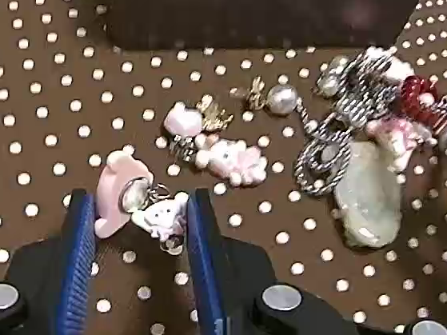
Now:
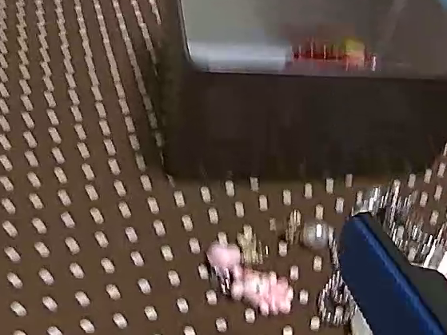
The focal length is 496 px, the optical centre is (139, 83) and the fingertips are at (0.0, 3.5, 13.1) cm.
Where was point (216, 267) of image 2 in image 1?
[175, 135]
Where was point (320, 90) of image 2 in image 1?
out of view
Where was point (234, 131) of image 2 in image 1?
out of view
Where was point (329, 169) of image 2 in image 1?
[290, 39]
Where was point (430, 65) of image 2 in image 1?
out of view
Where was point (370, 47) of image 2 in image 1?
out of view
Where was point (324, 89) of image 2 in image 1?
out of view
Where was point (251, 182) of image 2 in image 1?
[206, 52]
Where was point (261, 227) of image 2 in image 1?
[222, 95]
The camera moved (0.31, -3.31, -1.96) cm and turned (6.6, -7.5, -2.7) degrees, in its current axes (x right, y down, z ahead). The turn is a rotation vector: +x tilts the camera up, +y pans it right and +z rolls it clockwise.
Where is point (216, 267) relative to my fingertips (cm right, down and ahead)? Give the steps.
In image 1: (175, 135)
Lens distortion: too large to triangulate
Estimated depth ≈ 17.9 cm
Right of the camera ≈ 2.9 cm
Down from the camera ≈ 7.1 cm
From the fingertips = (right, down, depth) − fingertips = (2.9, 7.1, 17.9) − (0.0, 3.5, 13.1) = (2.9, 3.6, 4.8) cm
Would closing now pinch that exact spot? no
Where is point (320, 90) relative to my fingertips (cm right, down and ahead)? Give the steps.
In image 1: out of view, so can't triangulate
Estimated depth ≈ 17.9 cm
Right of the camera ≈ 6.8 cm
Down from the camera ≈ 0.3 cm
From the fingertips = (right, down, depth) − fingertips = (6.8, 0.3, 17.9) − (0.0, 3.5, 13.1) = (6.8, -3.2, 4.8) cm
Would closing now pinch that exact spot? no
